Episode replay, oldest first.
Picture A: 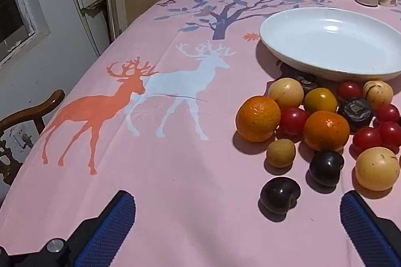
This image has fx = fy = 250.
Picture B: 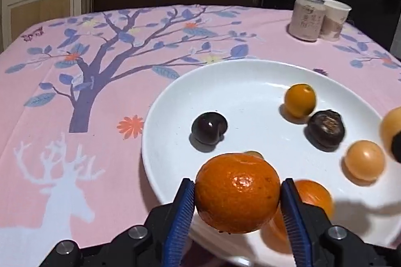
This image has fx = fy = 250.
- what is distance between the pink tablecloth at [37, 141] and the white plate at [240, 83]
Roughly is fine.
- 245 mm
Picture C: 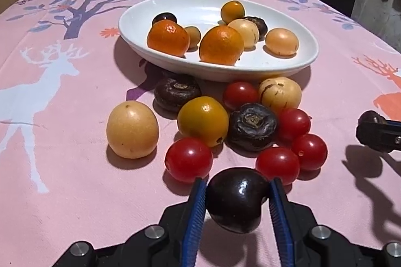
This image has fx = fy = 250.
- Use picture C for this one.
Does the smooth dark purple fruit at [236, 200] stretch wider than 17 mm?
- Yep
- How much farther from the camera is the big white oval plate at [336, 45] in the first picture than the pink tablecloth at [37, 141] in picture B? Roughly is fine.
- 183 mm
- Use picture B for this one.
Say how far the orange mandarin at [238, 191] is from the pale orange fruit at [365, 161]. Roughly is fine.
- 158 mm
